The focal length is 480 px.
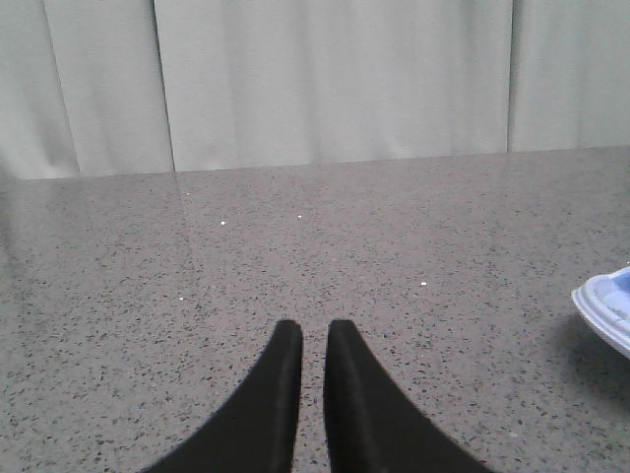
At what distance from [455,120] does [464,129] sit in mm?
18

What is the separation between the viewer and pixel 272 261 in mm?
374

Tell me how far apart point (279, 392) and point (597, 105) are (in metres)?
0.69

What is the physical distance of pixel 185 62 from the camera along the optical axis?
573 mm

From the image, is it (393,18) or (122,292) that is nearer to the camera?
(122,292)

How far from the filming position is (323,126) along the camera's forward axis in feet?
2.08

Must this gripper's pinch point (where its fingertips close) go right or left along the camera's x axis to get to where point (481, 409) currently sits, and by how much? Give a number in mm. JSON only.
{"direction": "right", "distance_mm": 77}

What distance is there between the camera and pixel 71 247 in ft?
1.37

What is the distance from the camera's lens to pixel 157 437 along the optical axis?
219mm

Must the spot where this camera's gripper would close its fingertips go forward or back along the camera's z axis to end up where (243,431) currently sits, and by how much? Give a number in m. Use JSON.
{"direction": "back", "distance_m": 0.047}

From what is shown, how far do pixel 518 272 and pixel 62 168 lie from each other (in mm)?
550

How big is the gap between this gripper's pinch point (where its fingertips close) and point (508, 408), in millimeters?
151

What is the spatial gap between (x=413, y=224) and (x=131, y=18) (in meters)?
0.40

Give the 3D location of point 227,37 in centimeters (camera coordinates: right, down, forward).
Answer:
(-10.2, -20.7, 56.6)

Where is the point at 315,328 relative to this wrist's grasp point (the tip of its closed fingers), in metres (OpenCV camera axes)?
(0.000, 0.034, 0.173)

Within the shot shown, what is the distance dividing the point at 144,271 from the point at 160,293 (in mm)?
41

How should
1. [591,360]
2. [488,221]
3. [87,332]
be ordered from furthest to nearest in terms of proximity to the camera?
1. [488,221]
2. [87,332]
3. [591,360]

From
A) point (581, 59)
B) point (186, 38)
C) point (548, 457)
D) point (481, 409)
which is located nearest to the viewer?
point (548, 457)

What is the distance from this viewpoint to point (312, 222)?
0.45 meters

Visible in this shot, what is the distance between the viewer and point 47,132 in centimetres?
60.6

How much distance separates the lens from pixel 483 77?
0.61 meters

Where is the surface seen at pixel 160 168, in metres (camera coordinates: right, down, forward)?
(-0.198, -0.062, 0.623)

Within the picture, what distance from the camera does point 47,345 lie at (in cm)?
28.7

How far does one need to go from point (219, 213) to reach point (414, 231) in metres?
0.19

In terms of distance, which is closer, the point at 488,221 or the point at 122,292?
the point at 122,292

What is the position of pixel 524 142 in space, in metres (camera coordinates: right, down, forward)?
(0.273, -0.097, 0.640)

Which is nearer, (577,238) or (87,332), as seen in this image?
(87,332)
